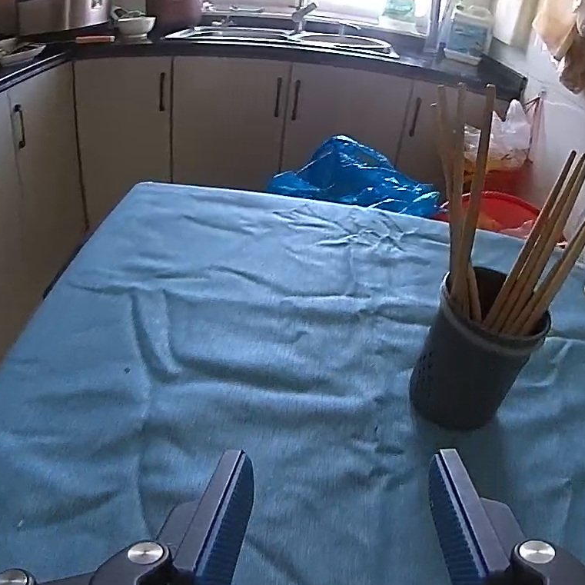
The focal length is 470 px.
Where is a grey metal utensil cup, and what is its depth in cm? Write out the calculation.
Pixel: (467, 366)
Edge pixels: (423, 344), (516, 377)
Span in the image = √((516 - 423)² + (377 - 344)²) = 99 px
Actual span ≈ 7.0 cm
Distance from the camera = focal length · actual span / span in the image = 470 · 7.0 / 99 = 33.2 cm
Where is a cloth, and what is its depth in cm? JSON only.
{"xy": [211, 321], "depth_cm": 39.6}
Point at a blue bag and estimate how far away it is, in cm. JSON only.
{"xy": [347, 172], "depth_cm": 90.5}
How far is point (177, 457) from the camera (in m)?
0.294
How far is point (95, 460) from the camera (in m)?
0.278
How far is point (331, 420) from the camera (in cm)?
34.1
